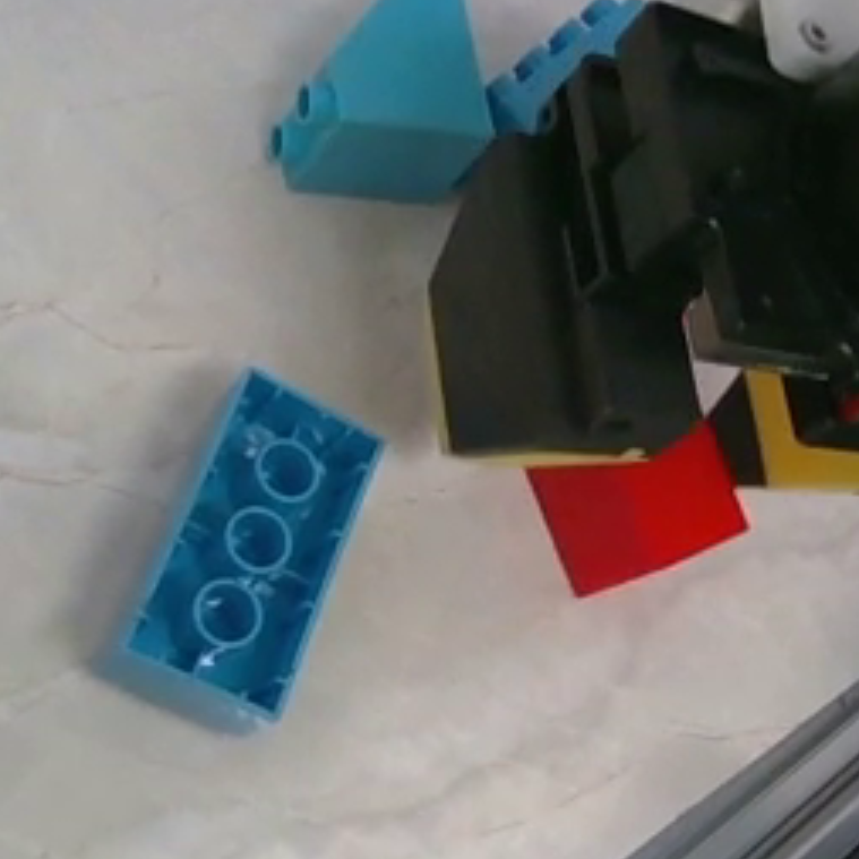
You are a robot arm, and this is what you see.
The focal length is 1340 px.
Q1. If this photo were printed on thin paper and viewed from the back against a light, which side would the blue brick near (235, 585) be on, left or right?
A1. right

Q2. Would the blue brick near (235, 585) get closer to the centre if the camera's view shifted left?
A2. yes

